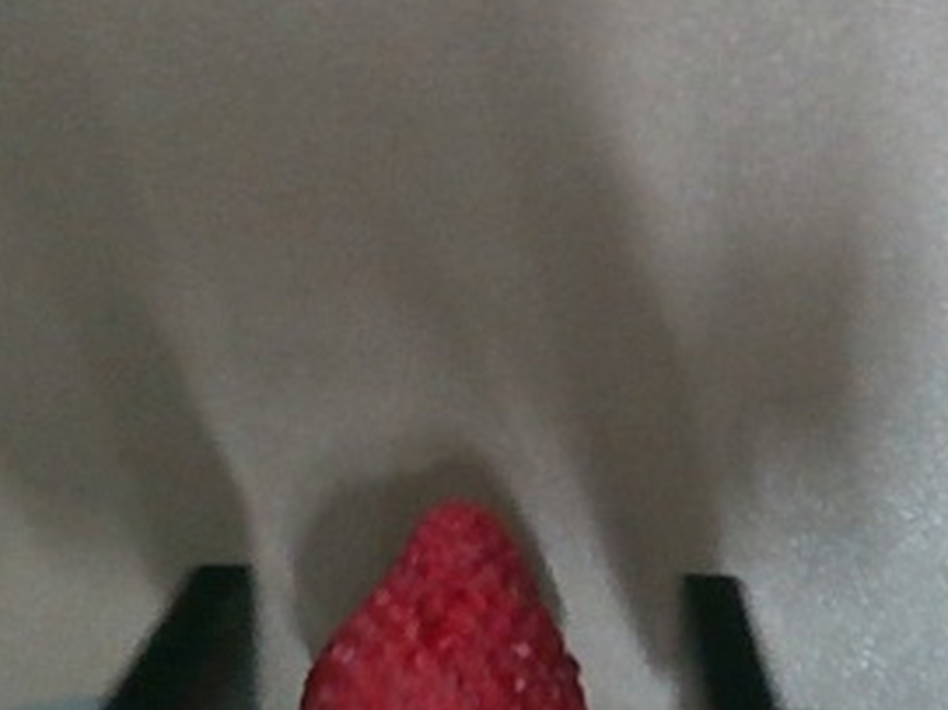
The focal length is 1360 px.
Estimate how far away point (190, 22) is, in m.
0.15
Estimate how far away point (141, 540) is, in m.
0.16
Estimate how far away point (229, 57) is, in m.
0.15
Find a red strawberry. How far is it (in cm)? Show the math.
Position in the image: (442, 697)
Opposite edges: (309, 670), (584, 694)
Size in the image = sqrt((584 - 309)^2 + (694 - 670)^2) = 276 px
Actual size ≈ 2.9 cm
Distance = focal length * actual size / size in the image = 1360 * 2.9 / 276 = 14.3 cm
